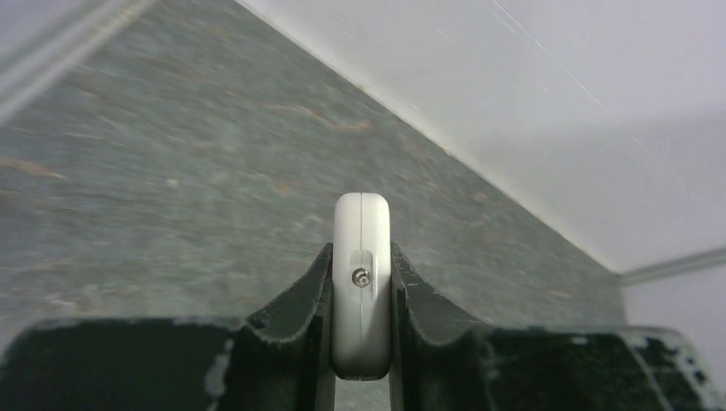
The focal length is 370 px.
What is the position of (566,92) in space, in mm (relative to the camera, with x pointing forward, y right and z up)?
(604, 326, 186)

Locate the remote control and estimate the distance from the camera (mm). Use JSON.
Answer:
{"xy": [360, 282], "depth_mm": 104}

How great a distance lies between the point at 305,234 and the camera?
1.542 feet

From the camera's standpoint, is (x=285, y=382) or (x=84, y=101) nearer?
(x=285, y=382)

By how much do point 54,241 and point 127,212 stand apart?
0.06 m

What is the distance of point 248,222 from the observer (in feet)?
1.42

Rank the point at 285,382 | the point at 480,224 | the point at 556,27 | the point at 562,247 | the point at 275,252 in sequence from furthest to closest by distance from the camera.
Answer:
the point at 562,247 > the point at 480,224 > the point at 556,27 > the point at 275,252 > the point at 285,382

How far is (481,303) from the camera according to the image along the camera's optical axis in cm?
59.9

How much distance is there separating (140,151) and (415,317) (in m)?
0.42

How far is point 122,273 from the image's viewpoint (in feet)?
1.13

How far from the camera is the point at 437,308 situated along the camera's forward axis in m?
0.09

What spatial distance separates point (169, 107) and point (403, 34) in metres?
0.36

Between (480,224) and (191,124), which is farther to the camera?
(480,224)

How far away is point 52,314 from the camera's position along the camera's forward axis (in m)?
0.30

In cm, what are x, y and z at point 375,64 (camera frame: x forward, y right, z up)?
(63.9, 1.2, 24.5)

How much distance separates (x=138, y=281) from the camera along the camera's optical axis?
348 millimetres

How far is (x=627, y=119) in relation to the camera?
24.25 inches

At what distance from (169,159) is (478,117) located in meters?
0.51
